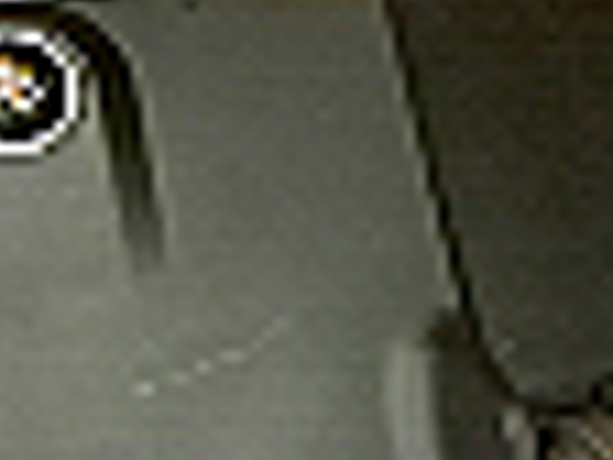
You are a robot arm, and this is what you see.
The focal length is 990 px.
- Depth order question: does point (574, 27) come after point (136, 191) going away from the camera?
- Yes
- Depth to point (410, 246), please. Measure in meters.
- The camera is 0.443m from point (410, 246).
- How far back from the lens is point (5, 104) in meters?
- Depth: 0.440m.
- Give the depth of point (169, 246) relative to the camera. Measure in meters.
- The depth is 0.437m.
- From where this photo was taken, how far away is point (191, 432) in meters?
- Maybe 0.415m.
